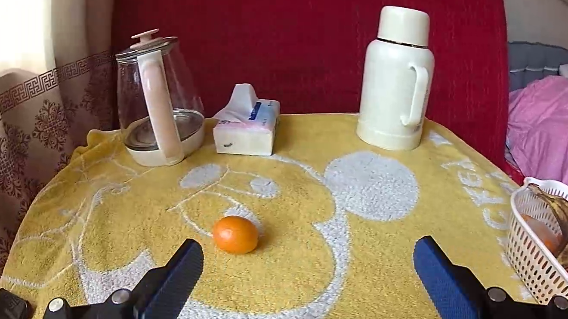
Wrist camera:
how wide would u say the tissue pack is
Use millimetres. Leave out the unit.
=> 99
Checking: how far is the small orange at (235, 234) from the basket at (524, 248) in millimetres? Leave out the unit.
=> 285
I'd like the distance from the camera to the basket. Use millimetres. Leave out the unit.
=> 186
